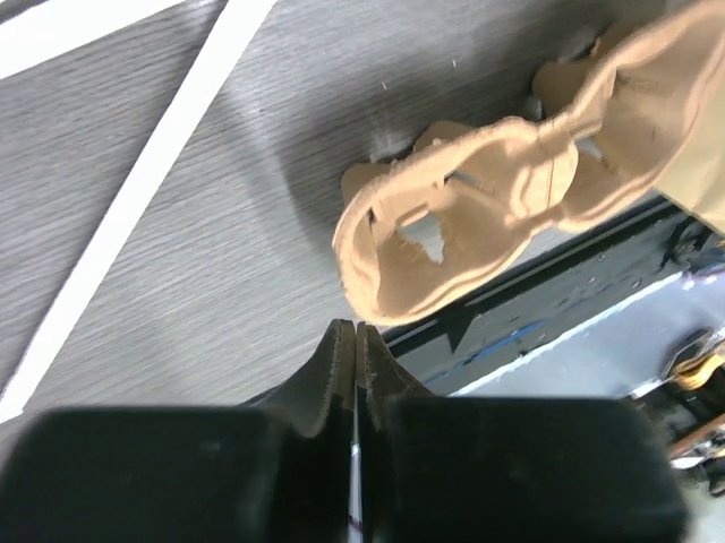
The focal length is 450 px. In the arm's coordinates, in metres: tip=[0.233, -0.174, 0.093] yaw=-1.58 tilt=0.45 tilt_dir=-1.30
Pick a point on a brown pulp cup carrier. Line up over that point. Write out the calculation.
Brown pulp cup carrier: pixel (496, 183)
Where the gripper would land: (278, 202)
Gap right in the picture: about 0.091 m
Gap up in the picture: about 0.009 m
Picture right, in the arm's axes = (cos(yaw), sin(yaw)) = (cos(-1.58), sin(-1.58)) = (-0.009, -1.000)
Picture up, in the arm's axes = (-sin(yaw), cos(yaw)) = (1.000, -0.009)
Move = gap right * picture right + gap up * picture up = 0.091 * (-0.009, -1.000) + 0.009 * (1.000, -0.009) = (0.008, -0.091) m
New position = tip + move = (0.233, -0.174) + (0.008, -0.091) = (0.241, -0.265) m
Distance to move = sqrt(0.008^2 + (-0.091)^2) = 0.091 m
Already lined up (within 0.02 m)? 0.091 >= 0.02, so no
